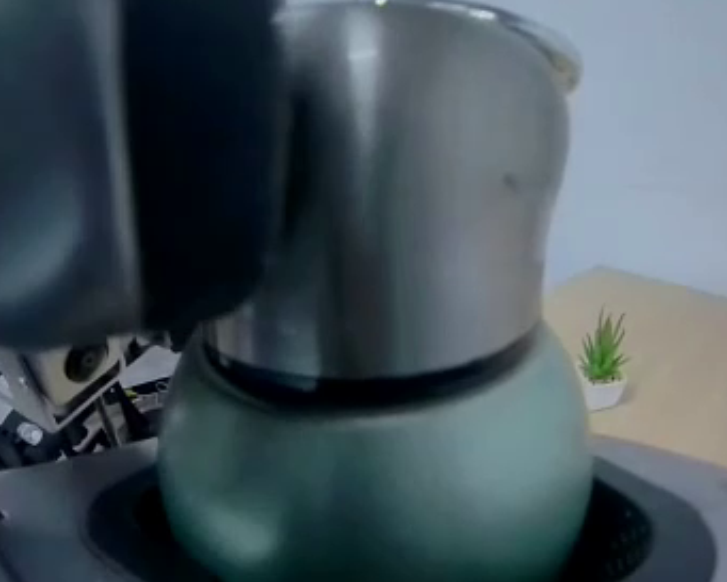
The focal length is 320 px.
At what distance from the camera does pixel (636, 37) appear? Approximately 0.508 m
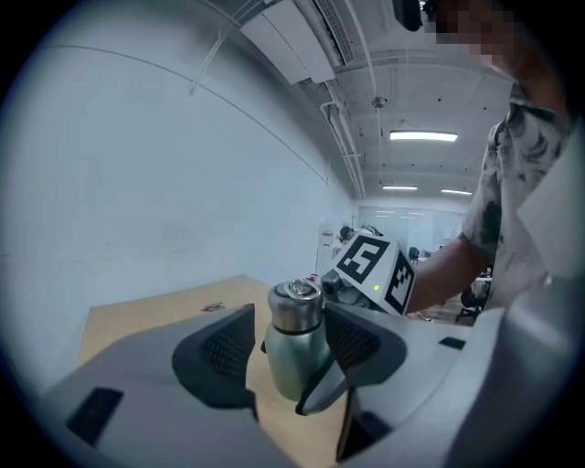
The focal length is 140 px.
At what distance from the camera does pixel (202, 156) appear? Approximately 0.760 m
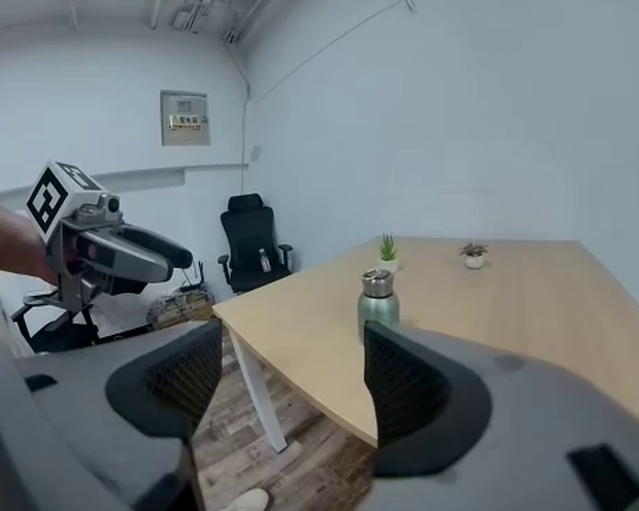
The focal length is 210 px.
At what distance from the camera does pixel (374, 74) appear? Approximately 1.004 m
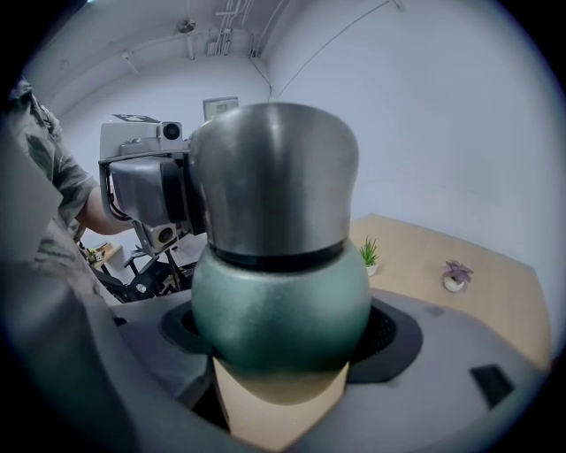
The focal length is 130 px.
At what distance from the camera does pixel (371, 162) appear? Approximately 0.758 m
